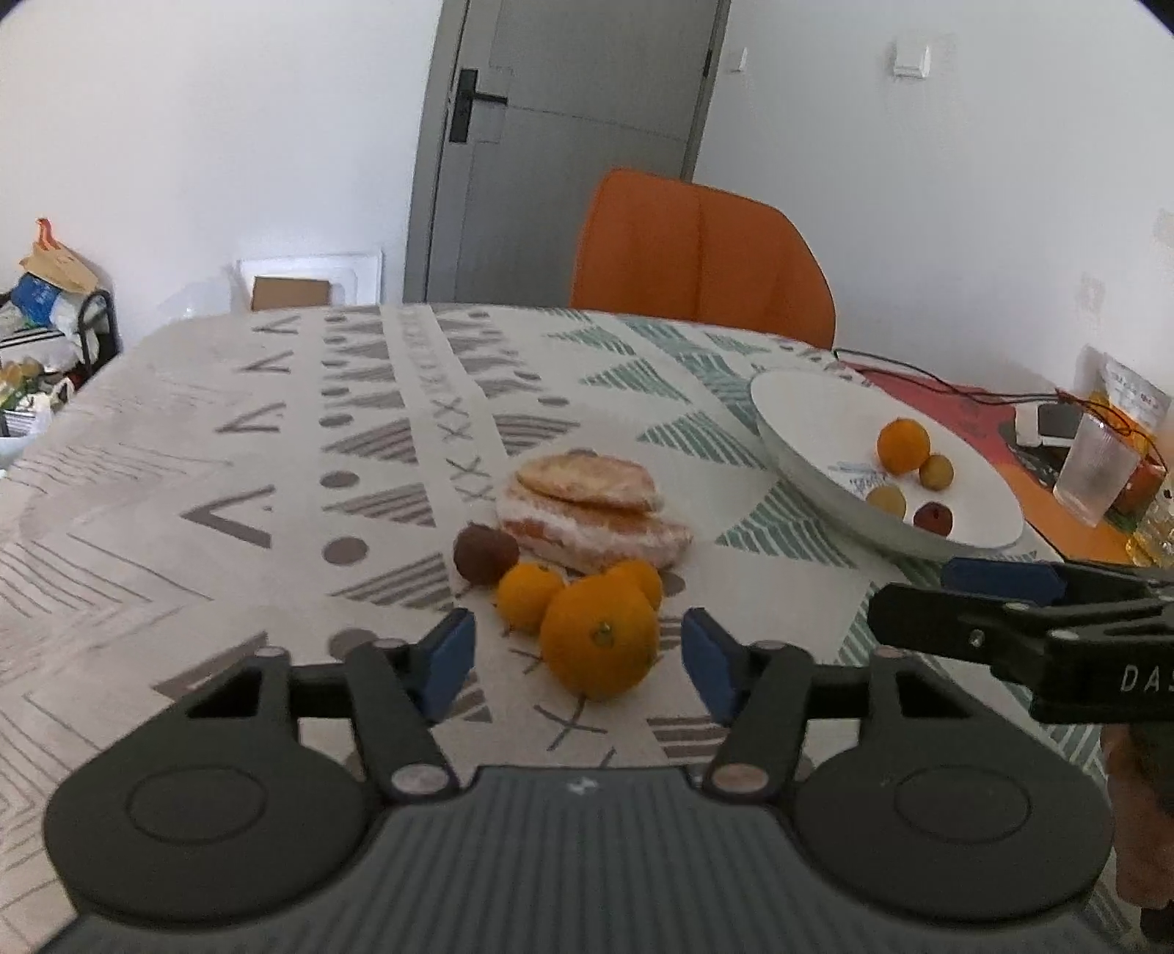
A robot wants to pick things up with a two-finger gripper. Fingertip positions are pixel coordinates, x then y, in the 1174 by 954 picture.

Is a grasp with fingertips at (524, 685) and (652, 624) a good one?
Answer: Yes

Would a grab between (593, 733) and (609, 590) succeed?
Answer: Yes

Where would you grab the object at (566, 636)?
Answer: [[490, 687], [691, 645]]

